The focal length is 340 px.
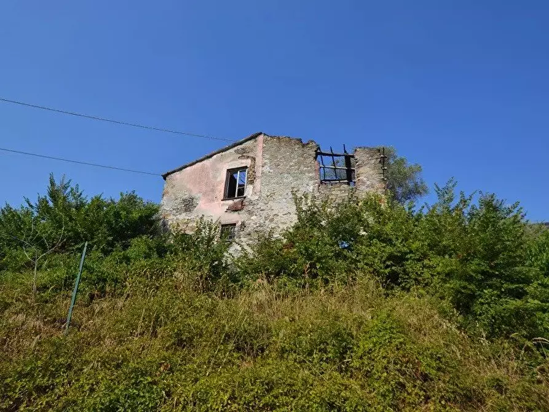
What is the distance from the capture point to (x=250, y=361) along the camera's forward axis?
4.95 m

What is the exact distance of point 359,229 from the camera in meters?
9.41

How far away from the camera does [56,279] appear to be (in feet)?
26.0

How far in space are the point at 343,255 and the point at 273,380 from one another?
515 centimetres

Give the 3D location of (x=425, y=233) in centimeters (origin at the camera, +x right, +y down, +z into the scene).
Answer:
(344, 62, 772)

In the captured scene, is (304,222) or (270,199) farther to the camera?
(270,199)

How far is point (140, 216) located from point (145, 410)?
10.1 m

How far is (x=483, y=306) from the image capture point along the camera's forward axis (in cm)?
577

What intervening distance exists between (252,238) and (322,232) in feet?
12.1

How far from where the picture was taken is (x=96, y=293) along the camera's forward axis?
769 cm

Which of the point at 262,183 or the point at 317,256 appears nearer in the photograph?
the point at 317,256

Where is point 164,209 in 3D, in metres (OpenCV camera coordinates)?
(-4.82, 0.15, 14.80)

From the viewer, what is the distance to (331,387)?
13.4 ft

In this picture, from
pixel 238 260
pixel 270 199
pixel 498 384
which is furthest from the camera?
pixel 270 199

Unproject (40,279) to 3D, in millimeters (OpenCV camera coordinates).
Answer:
(-5481, 1719, 7914)

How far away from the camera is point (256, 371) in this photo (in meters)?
4.36

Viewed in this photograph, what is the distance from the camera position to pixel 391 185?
23.7 metres

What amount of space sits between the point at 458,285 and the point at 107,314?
21.1 feet

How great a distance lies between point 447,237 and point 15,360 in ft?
25.0

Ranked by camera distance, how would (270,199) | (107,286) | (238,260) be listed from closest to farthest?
1. (107,286)
2. (238,260)
3. (270,199)

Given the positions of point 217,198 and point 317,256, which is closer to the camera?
point 317,256

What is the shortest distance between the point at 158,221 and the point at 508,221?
12298 mm

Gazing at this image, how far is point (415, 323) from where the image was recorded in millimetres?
5320
